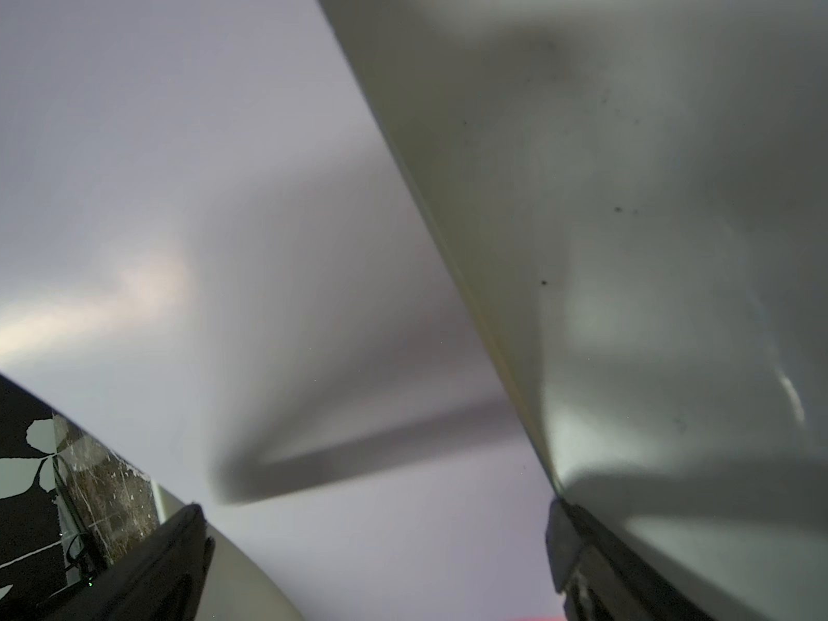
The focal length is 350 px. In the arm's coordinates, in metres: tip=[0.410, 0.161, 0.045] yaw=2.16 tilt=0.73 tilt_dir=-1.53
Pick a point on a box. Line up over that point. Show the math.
Box: pixel (691, 215)
Where the gripper would land: (404, 495)
Error right in the picture ≈ 0.060 m
Error up in the picture ≈ 0.074 m
Picture right, in the arm's axes = (cos(yaw), sin(yaw)) = (cos(2.16), sin(2.16)) = (-0.556, 0.831)
Picture up, in the arm's axes = (-sin(yaw), cos(yaw)) = (-0.831, -0.556)
Move = error right × picture right + error up × picture up = 0.060 × (-0.556, 0.831) + 0.074 × (-0.831, -0.556) = (-0.095, 0.009) m
Goal = tip + move = (0.410, 0.161) + (-0.095, 0.009) = (0.315, 0.170) m
Length of the move = √((-0.095)² + 0.009²) = 0.095 m
Lined up to begin with (within 0.02 m)? 0.095 ≥ 0.02, so no
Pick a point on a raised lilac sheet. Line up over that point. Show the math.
Raised lilac sheet: pixel (154, 188)
Where the gripper would land: (404, 495)
Error right in the picture ≈ -0.020 m
Error up in the picture ≈ 0.076 m
Picture right, in the arm's axes = (cos(yaw), sin(yaw)) = (cos(2.16), sin(2.16)) = (-0.556, 0.831)
Picture up, in the arm's axes = (-sin(yaw), cos(yaw)) = (-0.831, -0.556)
Move = error right × picture right + error up × picture up = -0.020 × (-0.556, 0.831) + 0.076 × (-0.831, -0.556) = (-0.052, -0.059) m
Goal = tip + move = (0.410, 0.161) + (-0.052, -0.059) = (0.358, 0.102) m
Length of the move = √((-0.052)² + (-0.059)²) = 0.079 m
Lined up to begin with (within 0.02 m)? 0.079 ≥ 0.02, so no
